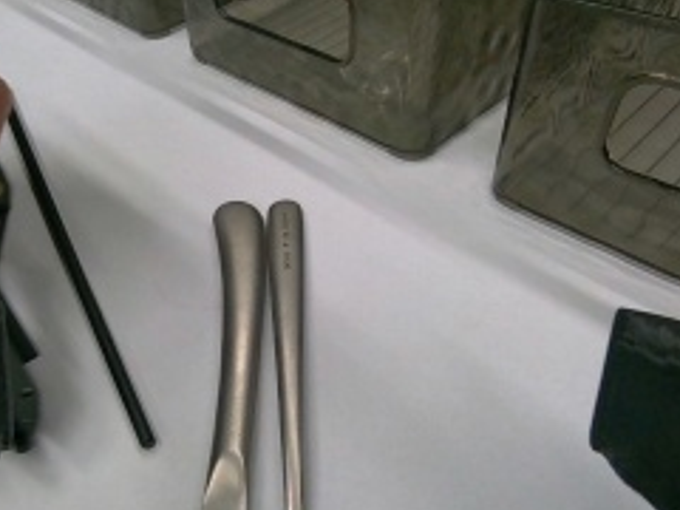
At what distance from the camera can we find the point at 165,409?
0.174 metres

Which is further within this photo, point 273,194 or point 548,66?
point 273,194

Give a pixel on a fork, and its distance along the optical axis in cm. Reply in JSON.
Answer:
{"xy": [290, 406], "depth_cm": 17.2}

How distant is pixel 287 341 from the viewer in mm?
187

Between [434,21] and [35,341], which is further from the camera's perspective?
[434,21]

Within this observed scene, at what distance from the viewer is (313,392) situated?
0.179m

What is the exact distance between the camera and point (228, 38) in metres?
0.293

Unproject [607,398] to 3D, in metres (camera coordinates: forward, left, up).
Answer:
(0.089, -0.035, -0.019)

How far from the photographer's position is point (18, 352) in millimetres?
169

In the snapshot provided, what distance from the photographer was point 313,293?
206mm

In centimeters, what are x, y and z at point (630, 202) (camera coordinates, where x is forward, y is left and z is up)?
(20.6, -8.8, 1.6)

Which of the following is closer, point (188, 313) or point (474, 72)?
point (188, 313)

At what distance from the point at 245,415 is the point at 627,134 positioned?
0.628 ft

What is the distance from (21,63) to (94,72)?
5.1 centimetres

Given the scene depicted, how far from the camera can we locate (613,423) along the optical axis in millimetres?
88

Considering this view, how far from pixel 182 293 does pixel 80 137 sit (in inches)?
4.63

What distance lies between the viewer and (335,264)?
0.215 meters

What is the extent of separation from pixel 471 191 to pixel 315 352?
94 mm
